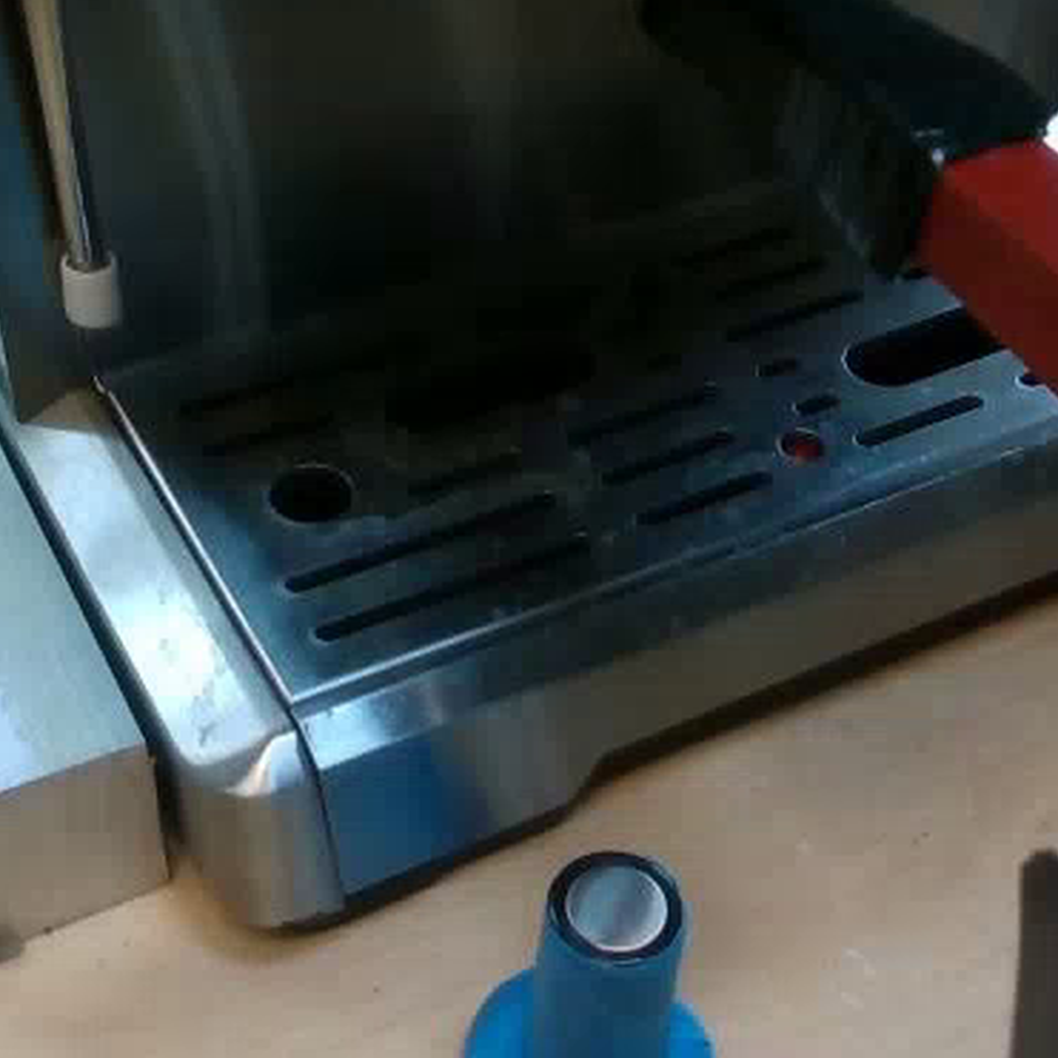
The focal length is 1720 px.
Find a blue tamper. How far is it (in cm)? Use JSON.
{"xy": [586, 1056], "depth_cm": 31.2}
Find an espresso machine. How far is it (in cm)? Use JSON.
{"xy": [560, 409], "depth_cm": 40.6}
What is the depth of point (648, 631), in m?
0.365
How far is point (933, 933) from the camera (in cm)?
37.6
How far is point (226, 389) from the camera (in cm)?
40.6
